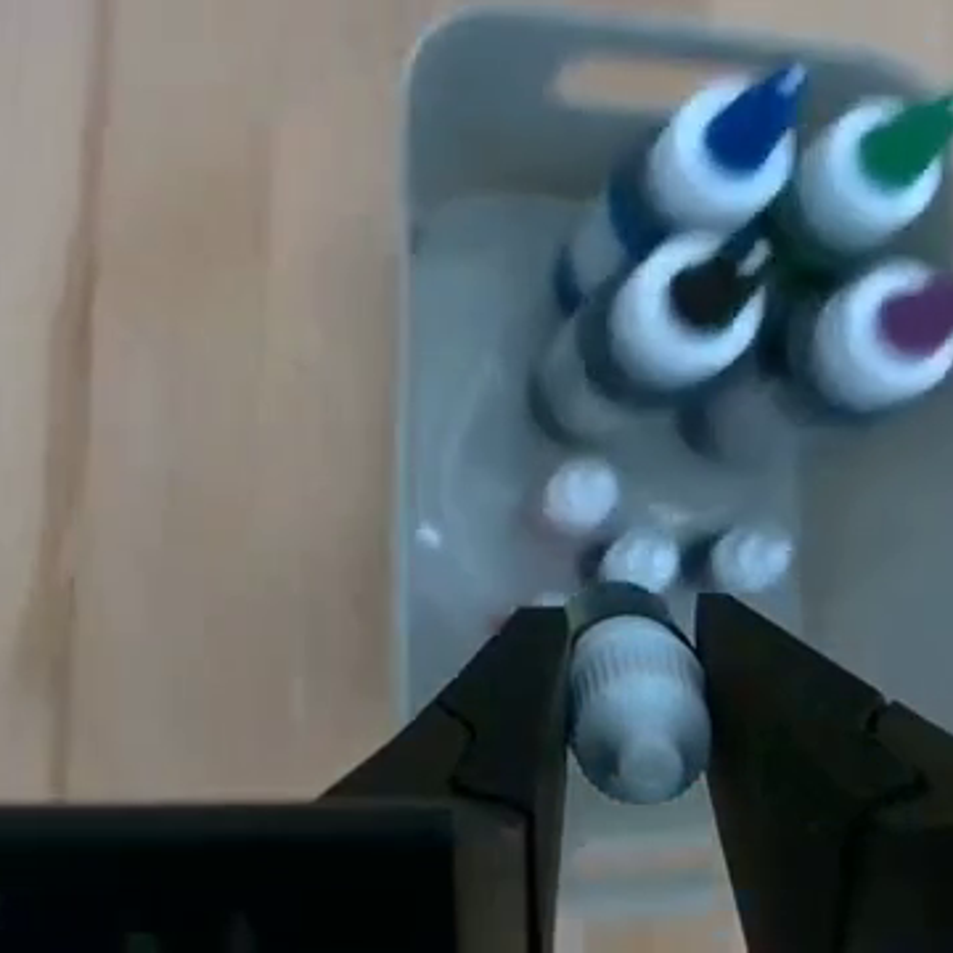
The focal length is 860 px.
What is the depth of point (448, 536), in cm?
25.0
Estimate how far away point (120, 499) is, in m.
0.23
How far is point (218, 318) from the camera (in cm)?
24.5
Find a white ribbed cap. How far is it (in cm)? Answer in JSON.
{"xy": [628, 665], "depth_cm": 9.0}
